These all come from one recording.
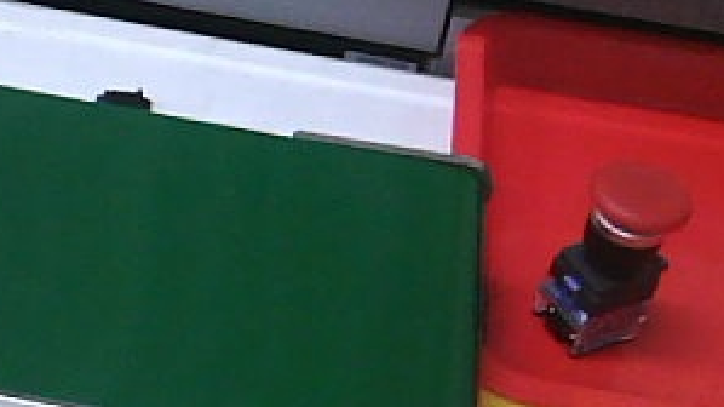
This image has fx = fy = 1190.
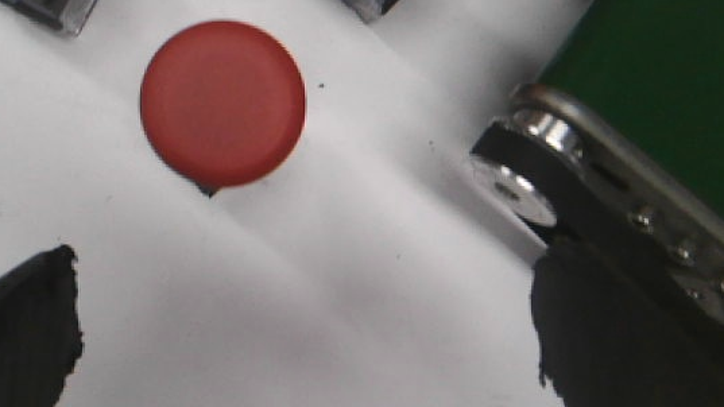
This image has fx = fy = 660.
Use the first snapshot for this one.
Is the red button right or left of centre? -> right
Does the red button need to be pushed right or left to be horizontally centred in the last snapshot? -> right
